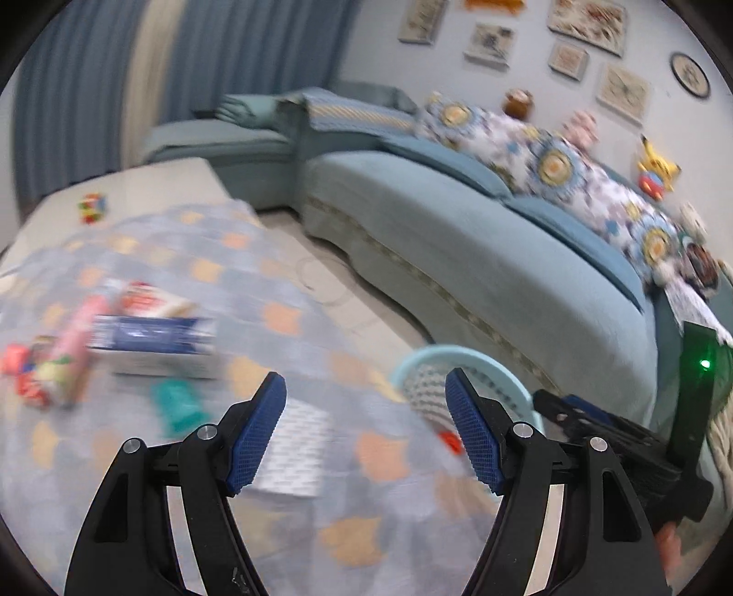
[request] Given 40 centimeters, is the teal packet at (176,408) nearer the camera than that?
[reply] yes
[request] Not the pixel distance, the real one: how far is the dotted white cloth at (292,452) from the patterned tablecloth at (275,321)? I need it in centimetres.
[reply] About 16.3 centimeters, straight-line.
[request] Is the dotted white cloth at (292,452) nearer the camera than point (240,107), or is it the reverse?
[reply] Should be the dotted white cloth at (292,452).
